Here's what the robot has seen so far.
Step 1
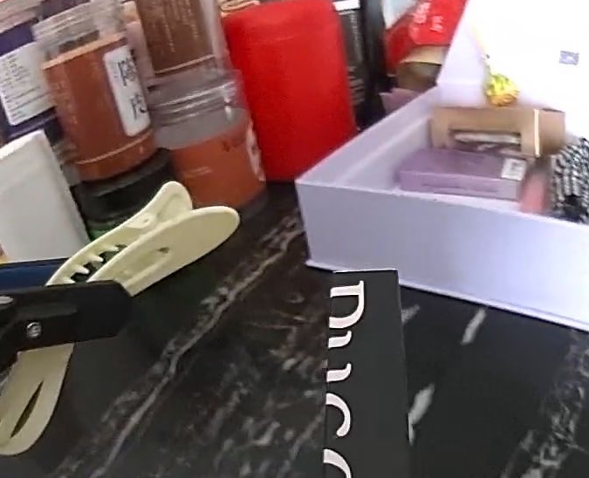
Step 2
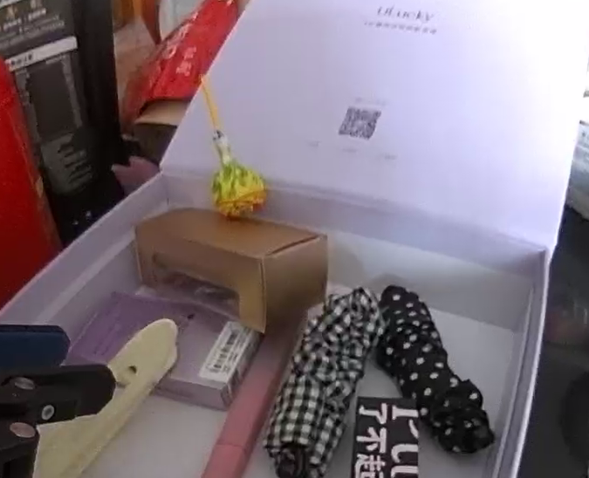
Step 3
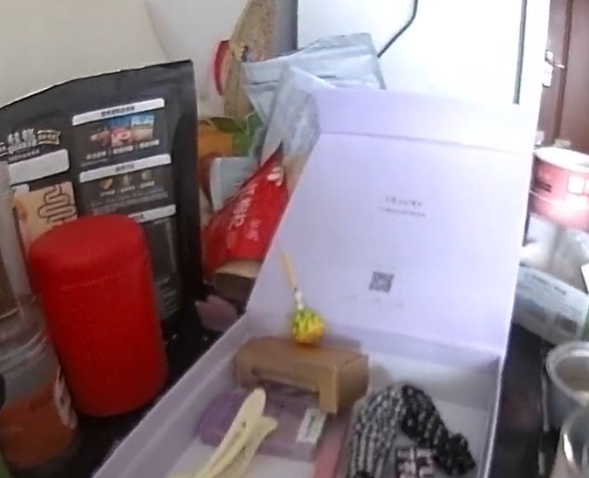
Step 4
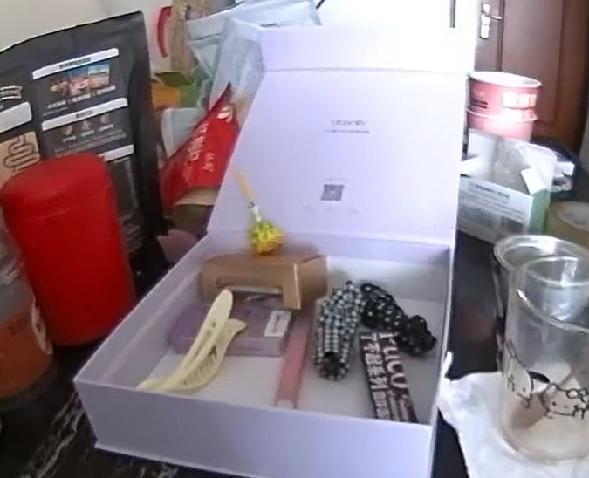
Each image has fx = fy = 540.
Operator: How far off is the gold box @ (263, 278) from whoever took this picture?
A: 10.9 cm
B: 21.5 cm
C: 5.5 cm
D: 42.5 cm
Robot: D
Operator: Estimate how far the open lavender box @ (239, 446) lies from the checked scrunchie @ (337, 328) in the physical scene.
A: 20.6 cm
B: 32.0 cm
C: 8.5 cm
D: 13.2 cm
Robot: D
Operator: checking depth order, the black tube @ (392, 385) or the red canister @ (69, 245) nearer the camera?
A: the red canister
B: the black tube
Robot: B
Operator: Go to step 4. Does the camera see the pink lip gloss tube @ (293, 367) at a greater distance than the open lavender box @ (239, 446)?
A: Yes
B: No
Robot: A
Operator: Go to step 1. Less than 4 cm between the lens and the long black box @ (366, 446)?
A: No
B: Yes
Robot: A
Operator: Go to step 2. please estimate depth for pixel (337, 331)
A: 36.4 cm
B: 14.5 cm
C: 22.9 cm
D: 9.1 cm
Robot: C
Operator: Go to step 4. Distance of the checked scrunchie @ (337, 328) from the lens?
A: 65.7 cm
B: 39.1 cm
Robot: B
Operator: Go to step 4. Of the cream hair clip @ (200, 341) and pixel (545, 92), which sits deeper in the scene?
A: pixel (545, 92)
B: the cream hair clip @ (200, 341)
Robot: A
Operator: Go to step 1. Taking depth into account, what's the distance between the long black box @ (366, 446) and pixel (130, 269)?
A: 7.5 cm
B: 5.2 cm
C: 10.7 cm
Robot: C
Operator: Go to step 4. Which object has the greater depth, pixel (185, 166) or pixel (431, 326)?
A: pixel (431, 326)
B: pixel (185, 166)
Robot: B
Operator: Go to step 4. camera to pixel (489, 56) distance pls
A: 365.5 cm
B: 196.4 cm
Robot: A
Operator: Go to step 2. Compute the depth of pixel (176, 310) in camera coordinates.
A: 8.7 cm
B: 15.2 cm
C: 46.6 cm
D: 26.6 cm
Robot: D
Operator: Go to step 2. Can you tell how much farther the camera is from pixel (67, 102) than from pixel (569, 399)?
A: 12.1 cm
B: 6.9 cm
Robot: A
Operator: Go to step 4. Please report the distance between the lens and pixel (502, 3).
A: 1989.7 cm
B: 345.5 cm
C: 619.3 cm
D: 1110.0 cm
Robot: B
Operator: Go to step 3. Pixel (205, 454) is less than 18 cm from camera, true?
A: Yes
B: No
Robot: B
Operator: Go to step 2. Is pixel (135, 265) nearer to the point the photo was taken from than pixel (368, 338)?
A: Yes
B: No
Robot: B
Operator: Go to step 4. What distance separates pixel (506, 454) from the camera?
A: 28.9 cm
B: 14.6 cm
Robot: A
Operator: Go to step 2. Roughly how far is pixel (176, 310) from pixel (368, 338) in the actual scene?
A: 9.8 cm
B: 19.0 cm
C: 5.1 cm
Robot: A
